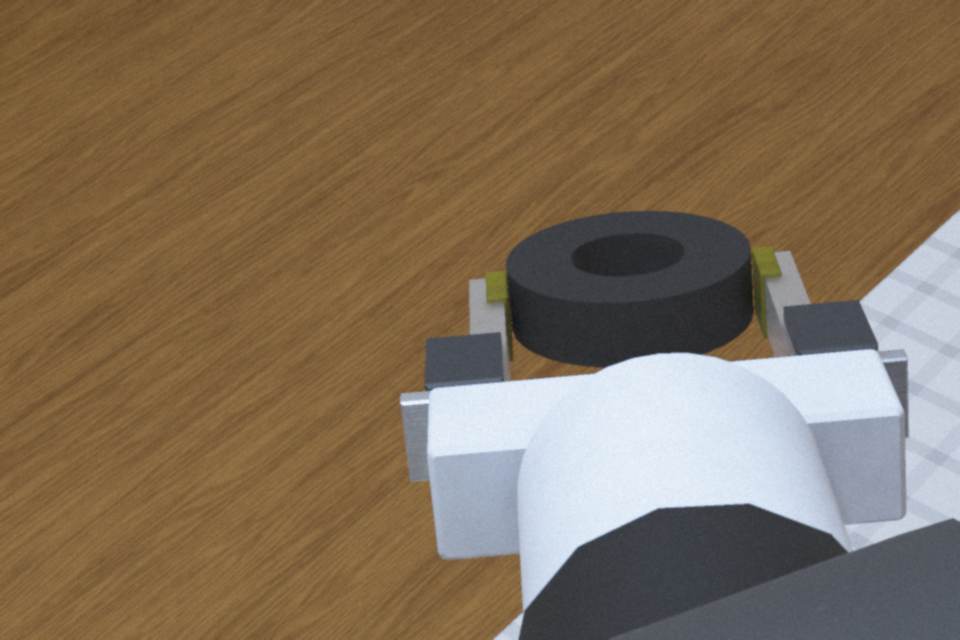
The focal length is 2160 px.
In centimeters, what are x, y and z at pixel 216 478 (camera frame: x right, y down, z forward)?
(-24.1, 14.5, 197.7)

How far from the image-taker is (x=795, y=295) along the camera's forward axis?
0.56 m

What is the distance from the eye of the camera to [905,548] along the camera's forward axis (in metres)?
0.36

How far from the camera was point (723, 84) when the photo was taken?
2.43 meters

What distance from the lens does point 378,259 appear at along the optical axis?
221.3 centimetres

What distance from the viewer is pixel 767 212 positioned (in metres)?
2.25

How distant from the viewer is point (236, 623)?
184.2 cm

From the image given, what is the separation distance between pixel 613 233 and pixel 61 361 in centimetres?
155.9

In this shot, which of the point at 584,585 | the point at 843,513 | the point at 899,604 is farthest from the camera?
the point at 843,513

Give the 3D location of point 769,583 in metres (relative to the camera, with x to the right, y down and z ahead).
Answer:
(0.048, 0.044, 0.360)

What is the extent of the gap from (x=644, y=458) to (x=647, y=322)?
0.465 ft

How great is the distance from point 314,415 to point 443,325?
17.4 cm

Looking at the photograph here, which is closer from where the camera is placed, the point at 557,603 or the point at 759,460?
the point at 557,603

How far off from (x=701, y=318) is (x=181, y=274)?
5.479 feet

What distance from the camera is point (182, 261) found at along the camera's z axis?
2220mm

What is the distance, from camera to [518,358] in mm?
2090

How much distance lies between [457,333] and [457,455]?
64.30 inches

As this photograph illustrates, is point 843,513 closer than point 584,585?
No

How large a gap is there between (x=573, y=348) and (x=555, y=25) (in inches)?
78.36

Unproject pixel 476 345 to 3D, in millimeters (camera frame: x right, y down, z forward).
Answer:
(-1, 6, 545)

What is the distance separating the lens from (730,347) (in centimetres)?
209.2

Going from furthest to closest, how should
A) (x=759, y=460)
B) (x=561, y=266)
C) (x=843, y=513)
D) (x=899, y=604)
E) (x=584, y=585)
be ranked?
1. (x=561, y=266)
2. (x=843, y=513)
3. (x=759, y=460)
4. (x=584, y=585)
5. (x=899, y=604)

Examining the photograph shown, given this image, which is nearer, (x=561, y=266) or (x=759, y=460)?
(x=759, y=460)
